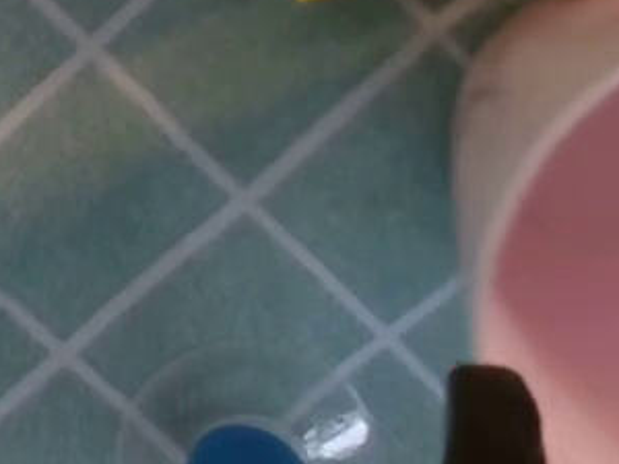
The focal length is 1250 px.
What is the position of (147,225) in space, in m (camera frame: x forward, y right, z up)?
(0.239, -0.031, 0.001)

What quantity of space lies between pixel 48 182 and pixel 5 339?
0.03m

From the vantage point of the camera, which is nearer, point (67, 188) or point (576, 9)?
point (576, 9)

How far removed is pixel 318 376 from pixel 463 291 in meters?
0.03

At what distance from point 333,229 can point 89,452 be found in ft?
0.22

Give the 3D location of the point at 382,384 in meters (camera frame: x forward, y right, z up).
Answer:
(0.251, 0.015, -0.030)

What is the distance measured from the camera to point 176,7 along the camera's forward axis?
225mm

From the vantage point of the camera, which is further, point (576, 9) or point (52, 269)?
point (52, 269)

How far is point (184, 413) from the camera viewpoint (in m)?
0.25

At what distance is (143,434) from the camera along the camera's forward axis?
0.829 ft

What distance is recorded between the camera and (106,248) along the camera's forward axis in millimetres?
240

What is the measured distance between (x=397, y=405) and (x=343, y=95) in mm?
64

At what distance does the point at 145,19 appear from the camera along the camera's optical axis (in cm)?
22.6

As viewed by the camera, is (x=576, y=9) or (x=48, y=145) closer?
(x=576, y=9)

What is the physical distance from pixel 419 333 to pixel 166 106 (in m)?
0.07

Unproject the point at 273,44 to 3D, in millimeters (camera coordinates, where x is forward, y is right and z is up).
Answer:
(228, -7, 34)

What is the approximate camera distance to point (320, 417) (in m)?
0.25

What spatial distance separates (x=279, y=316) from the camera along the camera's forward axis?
245 mm

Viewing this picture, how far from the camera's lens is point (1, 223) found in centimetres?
23.8

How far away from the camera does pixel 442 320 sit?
0.25 m

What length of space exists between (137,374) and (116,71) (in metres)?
0.06
